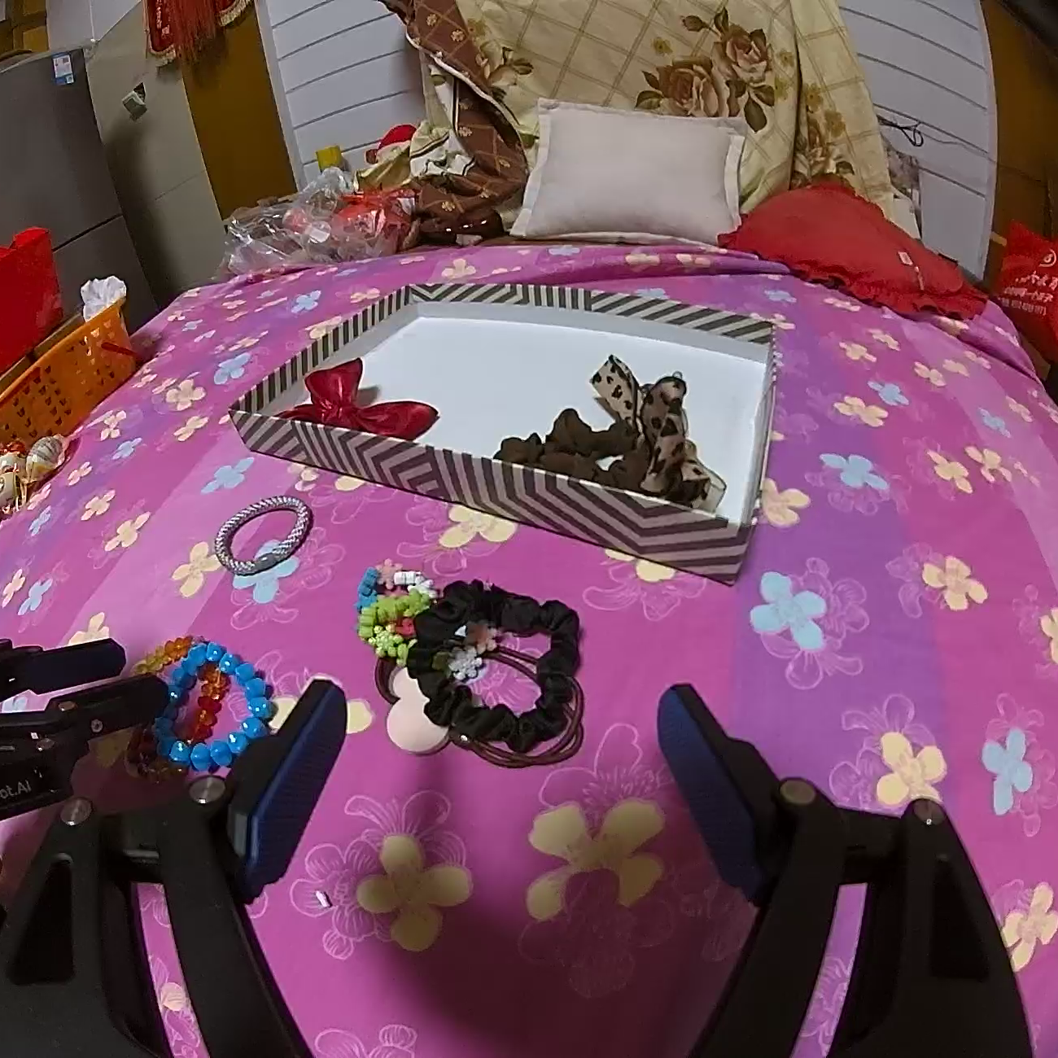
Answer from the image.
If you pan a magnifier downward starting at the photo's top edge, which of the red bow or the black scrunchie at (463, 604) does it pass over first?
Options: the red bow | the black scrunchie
the red bow

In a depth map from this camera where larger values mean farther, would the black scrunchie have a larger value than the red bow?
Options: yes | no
no

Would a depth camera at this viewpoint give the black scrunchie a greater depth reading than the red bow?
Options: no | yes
no

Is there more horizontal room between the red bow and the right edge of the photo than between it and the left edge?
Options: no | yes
yes

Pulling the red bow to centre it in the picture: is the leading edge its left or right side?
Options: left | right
right

